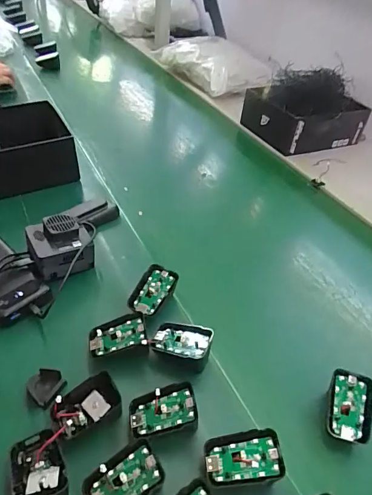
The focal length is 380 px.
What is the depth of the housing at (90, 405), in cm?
38.4
